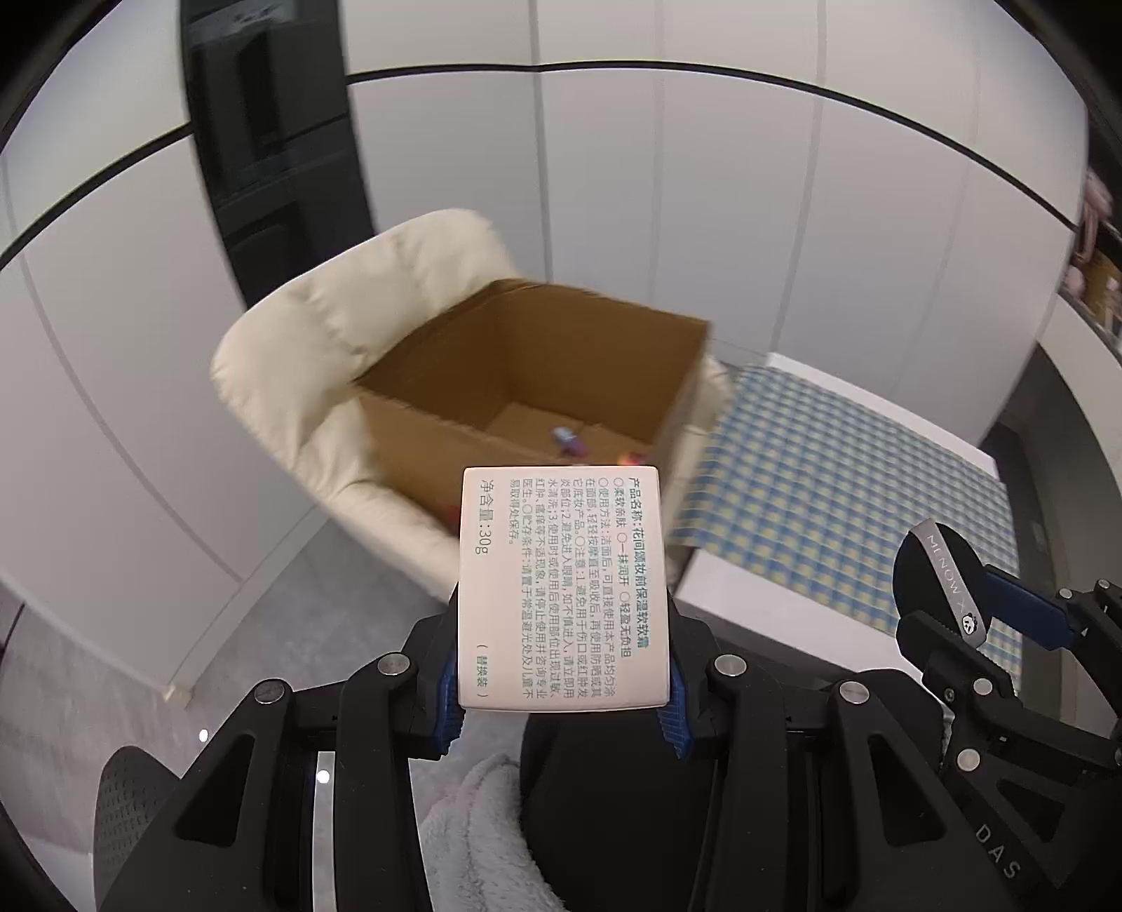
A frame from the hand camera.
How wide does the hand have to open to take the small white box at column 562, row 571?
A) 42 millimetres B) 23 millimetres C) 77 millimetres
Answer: A
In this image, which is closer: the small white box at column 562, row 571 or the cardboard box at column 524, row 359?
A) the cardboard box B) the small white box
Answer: B
